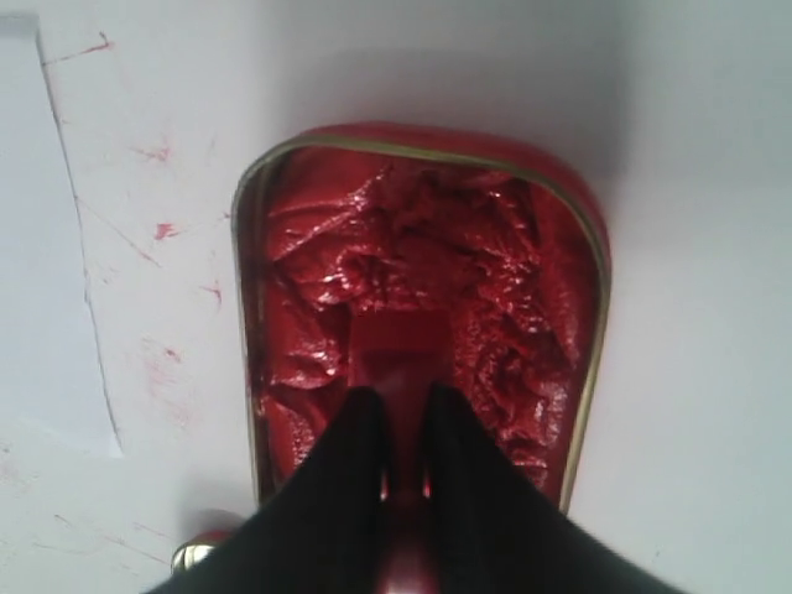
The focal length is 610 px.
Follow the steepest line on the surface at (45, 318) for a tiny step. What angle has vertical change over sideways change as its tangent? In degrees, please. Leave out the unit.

1

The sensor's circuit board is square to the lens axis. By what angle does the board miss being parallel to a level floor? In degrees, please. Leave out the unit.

34

